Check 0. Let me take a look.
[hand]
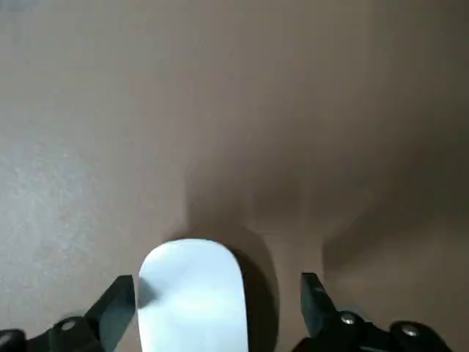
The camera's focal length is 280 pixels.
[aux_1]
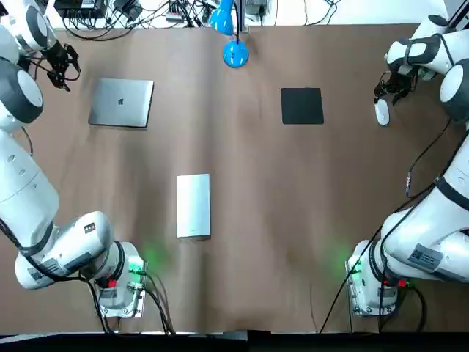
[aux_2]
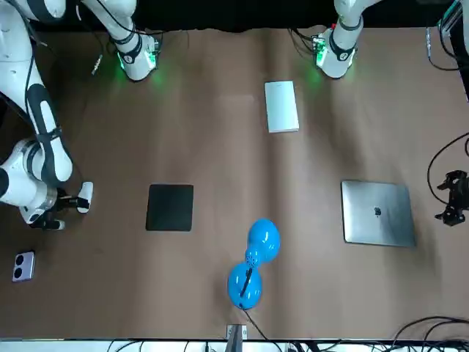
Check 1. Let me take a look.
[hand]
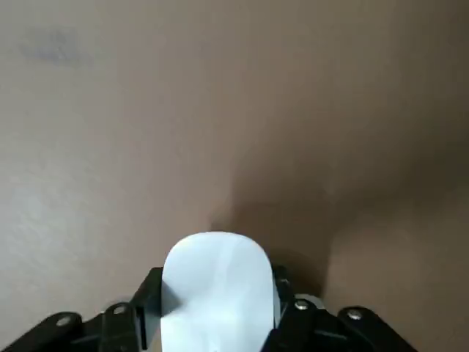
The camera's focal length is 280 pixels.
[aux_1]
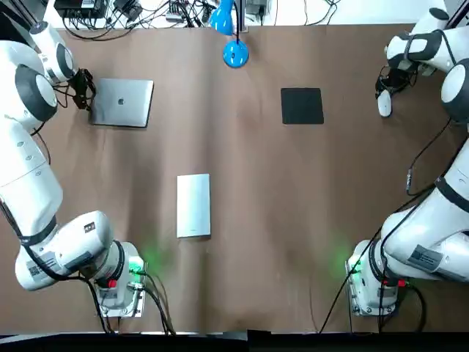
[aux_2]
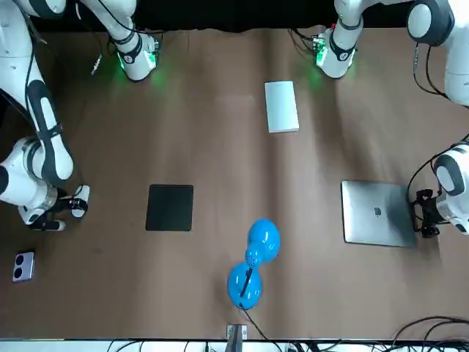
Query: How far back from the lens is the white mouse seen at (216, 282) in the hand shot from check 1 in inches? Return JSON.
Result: {"estimate_in": 5.4}
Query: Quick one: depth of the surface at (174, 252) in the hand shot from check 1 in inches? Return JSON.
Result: {"estimate_in": 5.5}
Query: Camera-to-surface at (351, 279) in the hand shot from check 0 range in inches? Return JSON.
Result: {"estimate_in": 6.3}
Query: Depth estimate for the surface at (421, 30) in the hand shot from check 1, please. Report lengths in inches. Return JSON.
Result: {"estimate_in": 6.0}
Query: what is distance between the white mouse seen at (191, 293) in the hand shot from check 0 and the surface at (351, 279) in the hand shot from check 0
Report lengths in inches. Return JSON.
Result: {"estimate_in": 3.5}
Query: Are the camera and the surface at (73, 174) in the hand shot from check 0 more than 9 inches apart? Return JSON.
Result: {"estimate": false}
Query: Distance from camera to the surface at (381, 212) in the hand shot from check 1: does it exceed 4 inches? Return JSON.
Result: {"estimate": true}
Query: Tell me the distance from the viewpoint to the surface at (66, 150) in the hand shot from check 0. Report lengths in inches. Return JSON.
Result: {"estimate_in": 5.9}
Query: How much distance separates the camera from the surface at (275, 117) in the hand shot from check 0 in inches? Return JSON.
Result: {"estimate_in": 5.6}
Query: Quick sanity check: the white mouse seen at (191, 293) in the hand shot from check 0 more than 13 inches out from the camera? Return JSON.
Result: {"estimate": false}
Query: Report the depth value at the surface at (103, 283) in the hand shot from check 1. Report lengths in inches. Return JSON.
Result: {"estimate_in": 7.4}
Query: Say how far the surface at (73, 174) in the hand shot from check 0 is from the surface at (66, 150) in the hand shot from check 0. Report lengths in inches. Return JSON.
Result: {"estimate_in": 0.5}
